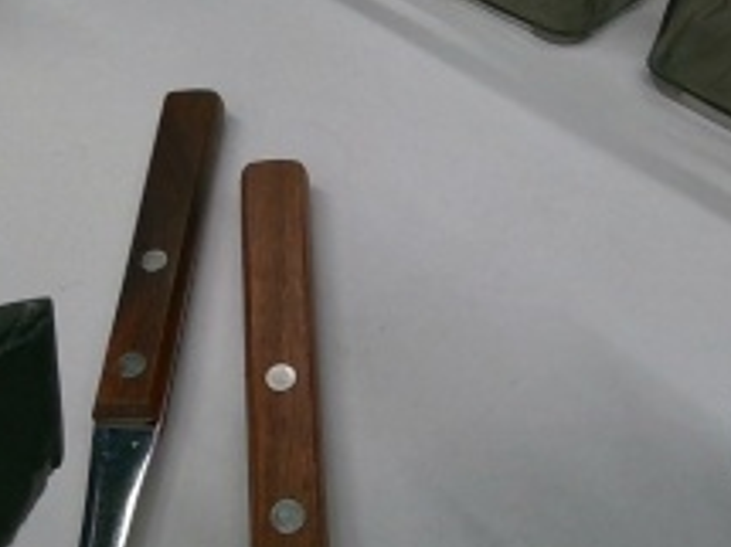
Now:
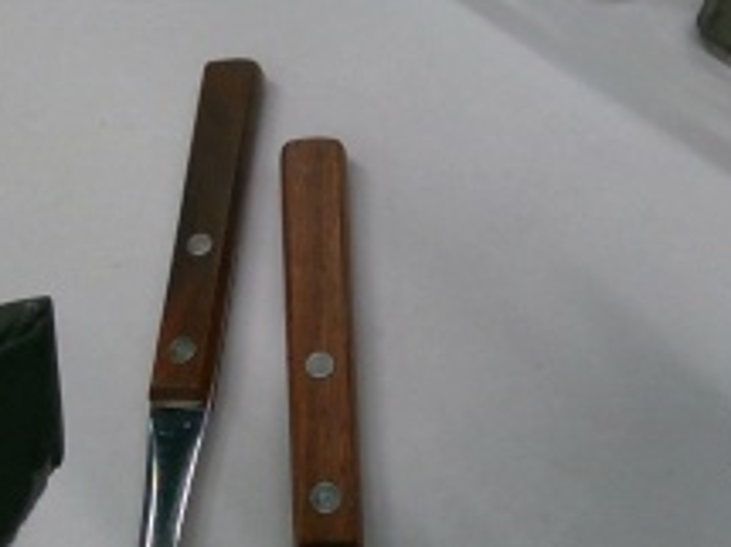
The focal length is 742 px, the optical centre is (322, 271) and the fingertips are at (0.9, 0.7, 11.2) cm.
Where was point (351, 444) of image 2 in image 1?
[316, 461]
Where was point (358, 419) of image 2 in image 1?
[322, 439]
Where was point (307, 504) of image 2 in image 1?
[267, 524]
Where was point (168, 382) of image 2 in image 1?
[115, 398]
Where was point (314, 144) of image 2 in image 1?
[275, 165]
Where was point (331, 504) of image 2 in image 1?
[294, 523]
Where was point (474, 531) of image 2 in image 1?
out of view
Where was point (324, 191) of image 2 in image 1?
[286, 209]
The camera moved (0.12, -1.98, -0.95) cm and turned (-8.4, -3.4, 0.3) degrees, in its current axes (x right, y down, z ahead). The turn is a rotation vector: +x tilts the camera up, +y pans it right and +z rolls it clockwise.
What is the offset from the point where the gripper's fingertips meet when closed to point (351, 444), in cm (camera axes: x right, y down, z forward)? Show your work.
In image 1: (316, 461)
Lens distortion: small
Without the rotation = (316, 461) rotated by (8.4, 3.4, -0.3) degrees = (360, 349)
Disparity in y = 349 - 444 = -95 px
Pixels from centre = 349 - 271 = 78 px
Depth = (focal length * move down - pixels from centre * move ahead) / disparity = (742 * (-1.98) - 78 * (-0.95)) / (-95) = (-1469.16 - (-74.1)) / (-95) = -1395.06 / (-95) = 14.7 cm
Right of the camera = (x - centre x) * depth / focal length = (351 - 322) * 14.7 / 742 = 0.6 cm
Down from the camera = (y - centre y) * depth / focal length = (444 - 271) * 14.7 / 742 = 3.4 cm
Offset = (right, down, depth) - fingertips = (0.6, 3.4, 14.7) - (0.9, 0.7, 11.2) = (-0.3, 2.7, 3.5) cm
Between the fingers? no
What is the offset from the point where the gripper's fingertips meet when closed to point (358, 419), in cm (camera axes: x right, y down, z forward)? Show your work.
In image 1: (322, 439)
Lens distortion: small
Without the rotation = (322, 439) rotated by (8.4, 3.4, -0.3) degrees = (366, 328)
Disparity in y = 328 - 419 = -91 px
Pixels from centre = 328 - 271 = 57 px
Depth = (focal length * move down - pixels from centre * move ahead) / disparity = (742 * (-1.98) - 57 * (-0.95)) / (-91) = (-1469.16 - (-54.15)) / (-91) = -1415.01 / (-91) = 15.5 cm
Right of the camera = (x - centre x) * depth / focal length = (358 - 322) * 15.5 / 742 = 0.8 cm
Down from the camera = (y - centre y) * depth / focal length = (419 - 271) * 15.5 / 742 = 3.1 cm
Offset = (right, down, depth) - fingertips = (0.8, 3.1, 15.5) - (0.9, 0.7, 11.2) = (-0.1, 2.4, 4.3) cm
Between the fingers? no
